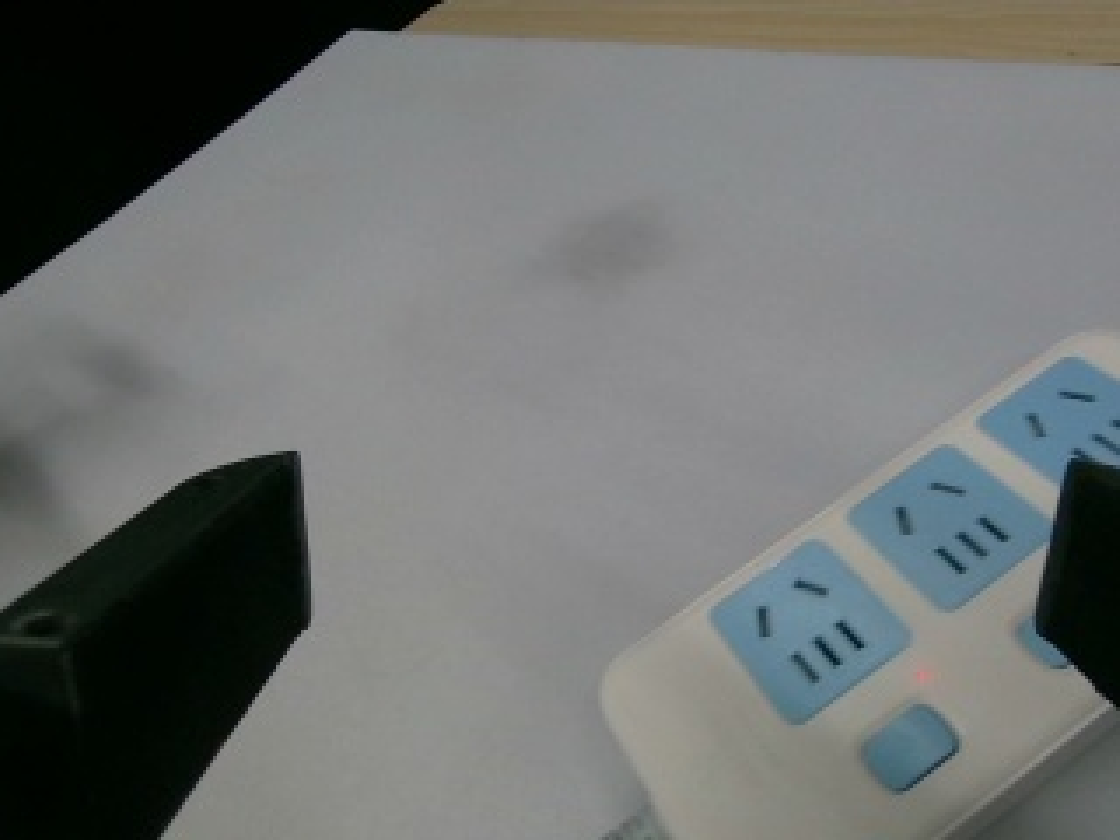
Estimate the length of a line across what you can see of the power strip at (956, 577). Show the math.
Real size ~ 7.0 cm
Opposite edges: (881, 472), (1077, 746)
Size in pixels = sqrt((1077 - 881)**2 + (746 - 472)**2) = 337 px
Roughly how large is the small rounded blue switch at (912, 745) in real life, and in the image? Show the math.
Real size ~ 1.7 cm
Opposite edges: (877, 772), (944, 721)
Size in pixels = sqrt((944 - 877)**2 + (772 - 721)**2) = 84 px
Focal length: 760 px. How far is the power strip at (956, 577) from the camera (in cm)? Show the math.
Depth = focal length * real size / size in pixels = 760 * 7.0 / 337 = 15.8 cm
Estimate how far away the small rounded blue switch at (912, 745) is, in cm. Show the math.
Depth = focal length * real size / size in pixels = 760 * 1.7 / 84 = 15.4 cm
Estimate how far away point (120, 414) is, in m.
0.382
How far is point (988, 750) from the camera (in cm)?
14.8
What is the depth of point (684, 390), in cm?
27.0
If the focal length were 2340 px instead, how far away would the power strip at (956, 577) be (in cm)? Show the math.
Depth = focal length * real size / size in pixels = 2340 * 7.0 / 337 = 48.6 cm
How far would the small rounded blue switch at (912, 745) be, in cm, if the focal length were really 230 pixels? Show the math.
Depth = focal length * real size / size in pixels = 230 * 1.7 / 84 = 4.7 cm
